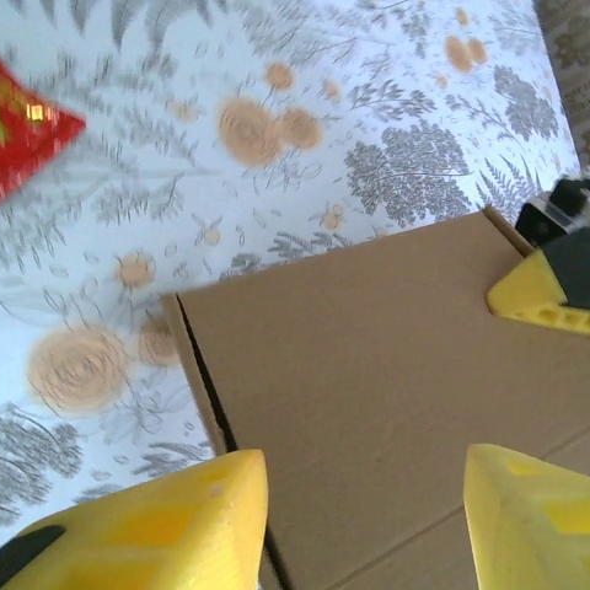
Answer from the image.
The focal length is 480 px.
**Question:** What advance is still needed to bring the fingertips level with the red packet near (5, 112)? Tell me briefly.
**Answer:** Estimated 157 mm.

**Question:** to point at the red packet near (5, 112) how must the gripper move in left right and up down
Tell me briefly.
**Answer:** 160 mm to the left and 53 mm up.

